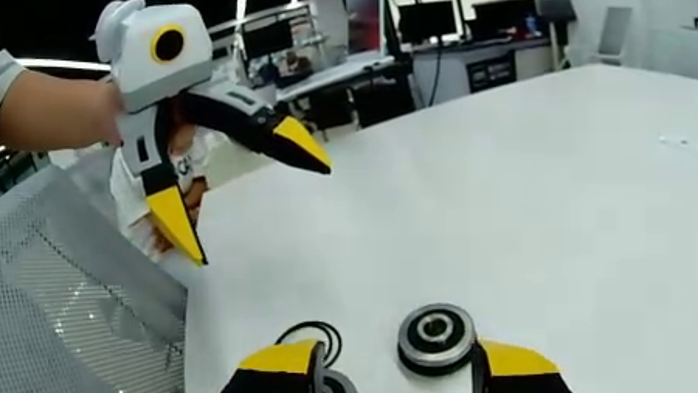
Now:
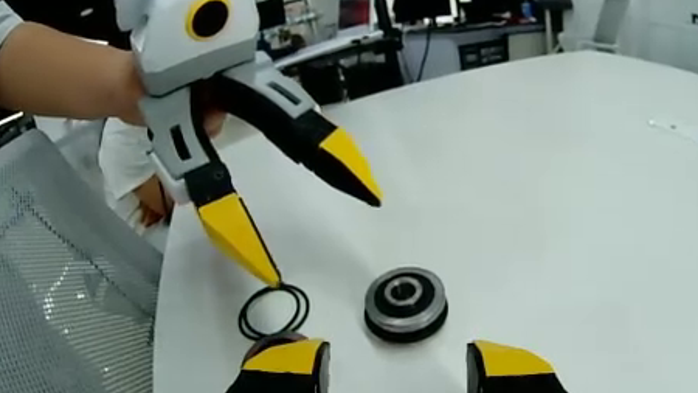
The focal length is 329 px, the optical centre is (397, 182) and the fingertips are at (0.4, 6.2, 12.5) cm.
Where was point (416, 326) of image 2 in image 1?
[448, 361]
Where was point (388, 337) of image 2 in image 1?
[422, 371]
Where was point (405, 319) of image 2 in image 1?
[438, 354]
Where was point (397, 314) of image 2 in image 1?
[431, 350]
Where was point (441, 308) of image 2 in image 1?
[471, 342]
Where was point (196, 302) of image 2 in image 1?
[224, 338]
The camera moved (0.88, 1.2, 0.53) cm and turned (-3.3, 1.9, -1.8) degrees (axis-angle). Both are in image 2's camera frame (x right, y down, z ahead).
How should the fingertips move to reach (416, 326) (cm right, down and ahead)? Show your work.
In image 1: (448, 361)
Lens distortion: too large to triangulate
Depth ≈ 14.5 cm
Right of the camera ≈ 0.9 cm
Down from the camera ≈ 6.8 cm
Offset = (right, down, depth) - fingertips = (0.9, 6.8, 14.5) - (0.4, 6.2, 12.5) = (0.5, 0.6, 2.0) cm
Between the fingers? no
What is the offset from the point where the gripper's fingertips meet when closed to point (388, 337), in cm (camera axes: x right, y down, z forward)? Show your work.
In image 1: (422, 371)
Lens distortion: too large to triangulate
Depth ≈ 15.0 cm
Right of the camera ≈ -0.5 cm
Down from the camera ≈ 7.6 cm
Offset = (right, down, depth) - fingertips = (-0.5, 7.6, 15.0) - (0.4, 6.2, 12.5) = (-0.9, 1.4, 2.5) cm
Between the fingers? no
